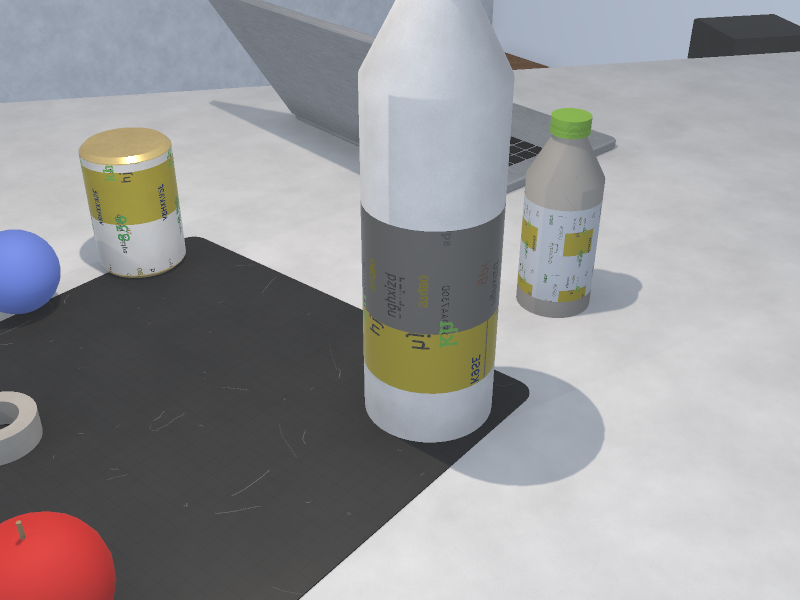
| the bottle at [561, 220] distance from viewpoint | 68.7 centimetres |
| the ball at [26, 271] observed depth | 69.6 centimetres |
| nearer to lens (the can at [133, 201] / point [369, 117]) | point [369, 117] |
